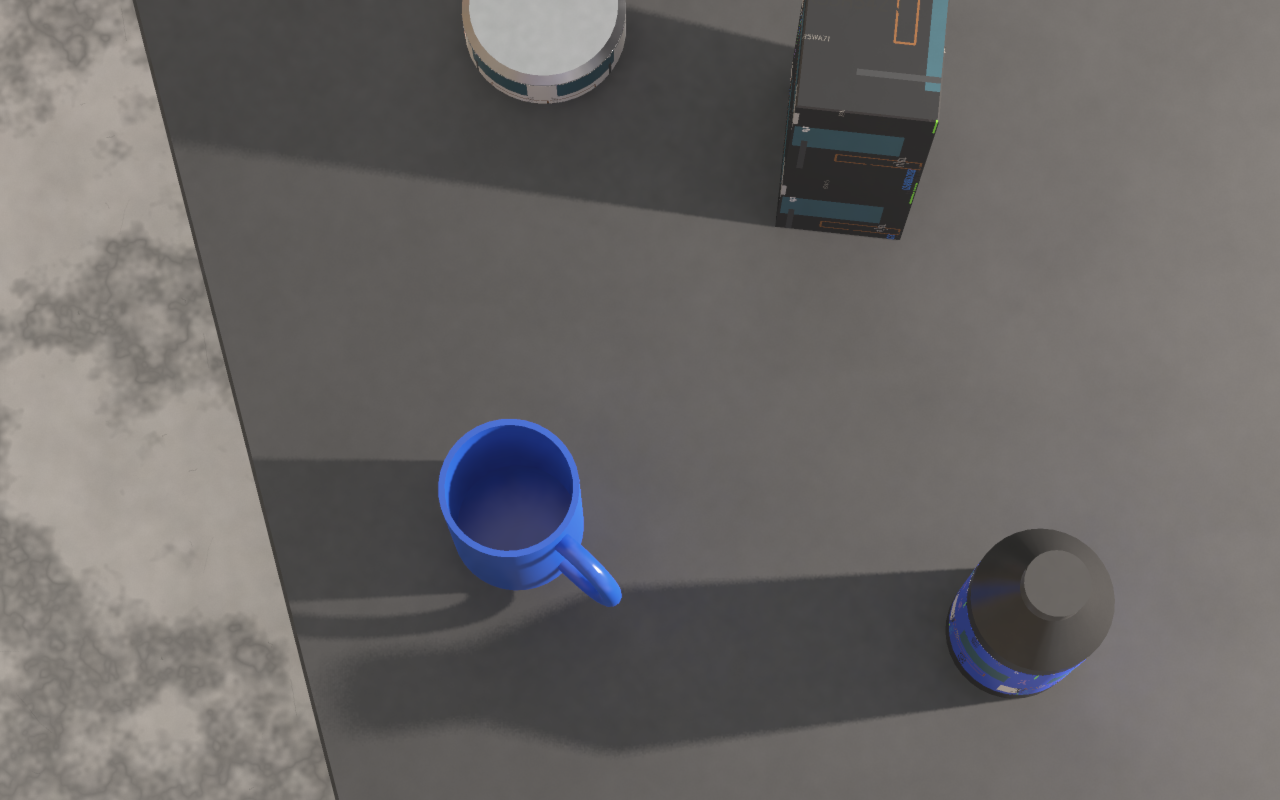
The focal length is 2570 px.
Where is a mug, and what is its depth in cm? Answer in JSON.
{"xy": [519, 509], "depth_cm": 129.5}
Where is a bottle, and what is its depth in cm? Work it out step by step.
Position in the image: (1029, 613)
Edges: (979, 564), (1079, 664)
Size in the image = √((1079 - 979)² + (664 - 564)²) = 141 px
True size ≈ 6.4 cm
Depth = focal length · true size / size in the image = 2570 · 6.4 / 141 = 116.7 cm
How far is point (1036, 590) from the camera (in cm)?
114.3
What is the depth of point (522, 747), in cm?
127.1
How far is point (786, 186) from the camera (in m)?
1.27
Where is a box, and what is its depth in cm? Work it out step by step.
Position in the image: (861, 114)
Edges: (788, 106), (938, 121)
Size in the image = √((938 - 788)² + (121 - 106)²) = 151 px
True size ≈ 6.8 cm
Depth = focal length · true size / size in the image = 2570 · 6.8 / 151 = 115.7 cm
